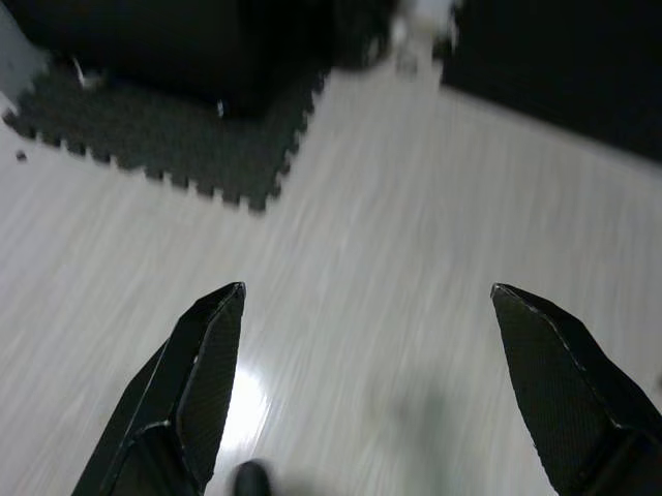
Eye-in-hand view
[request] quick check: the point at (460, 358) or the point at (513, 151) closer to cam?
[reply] The point at (460, 358)
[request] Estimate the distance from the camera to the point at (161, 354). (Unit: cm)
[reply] 8.0 centimeters
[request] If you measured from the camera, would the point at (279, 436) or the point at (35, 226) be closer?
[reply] The point at (279, 436)
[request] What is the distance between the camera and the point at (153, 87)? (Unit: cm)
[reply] 89.8 centimeters
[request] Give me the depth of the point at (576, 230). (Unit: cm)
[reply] 84.5 centimeters
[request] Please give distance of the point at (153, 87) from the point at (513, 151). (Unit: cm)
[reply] 77.6 centimeters
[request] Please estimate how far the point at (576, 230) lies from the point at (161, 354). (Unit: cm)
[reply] 92.1 centimeters
